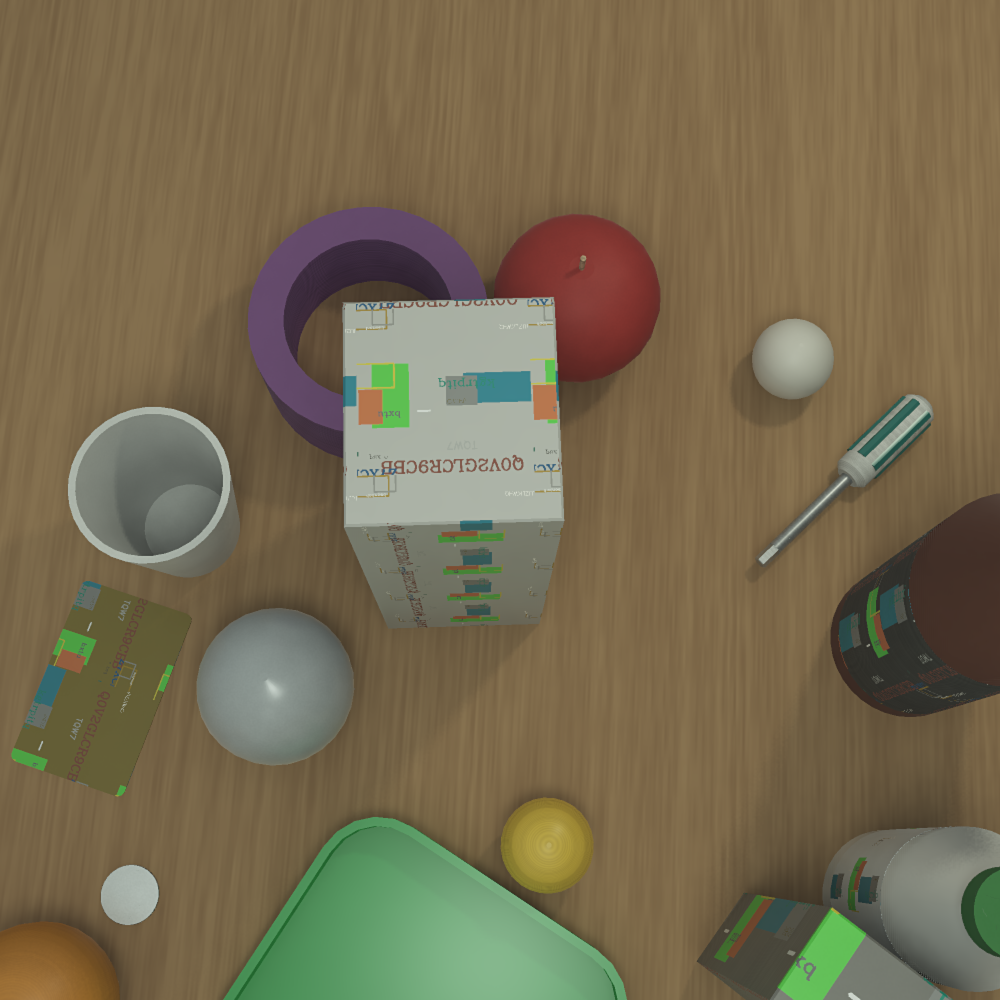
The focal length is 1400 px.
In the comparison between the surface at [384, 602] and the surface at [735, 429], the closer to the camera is the surface at [384, 602].
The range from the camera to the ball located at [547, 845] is 578 mm.
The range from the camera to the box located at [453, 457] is 442 mm.
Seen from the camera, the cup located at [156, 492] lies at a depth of 644 mm.
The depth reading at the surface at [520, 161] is 696 mm.
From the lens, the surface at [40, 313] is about 674 mm away.
